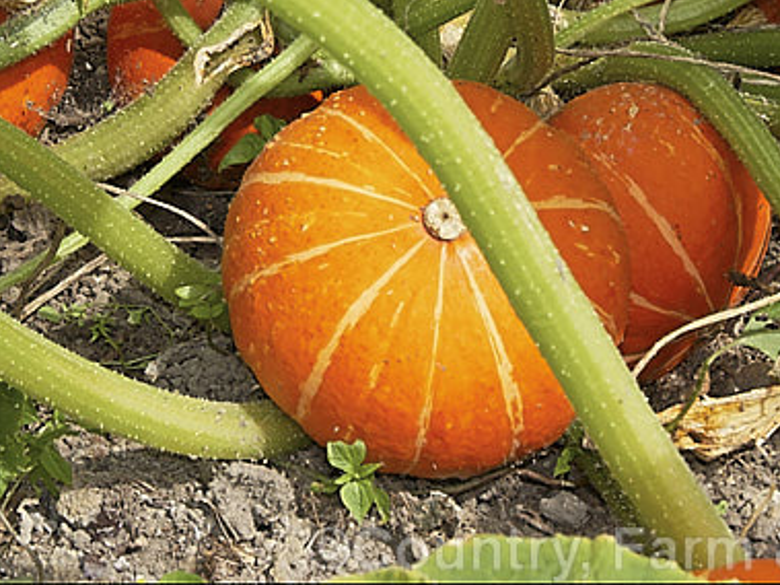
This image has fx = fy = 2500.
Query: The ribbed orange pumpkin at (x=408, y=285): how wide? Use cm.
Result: Approximately 20.4 cm
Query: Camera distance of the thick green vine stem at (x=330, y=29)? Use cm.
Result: Approximately 107.8 cm
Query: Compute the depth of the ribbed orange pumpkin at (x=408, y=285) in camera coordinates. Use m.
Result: Approximately 1.291 m
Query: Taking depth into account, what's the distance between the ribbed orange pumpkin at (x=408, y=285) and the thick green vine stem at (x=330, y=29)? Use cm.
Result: Approximately 25.2 cm
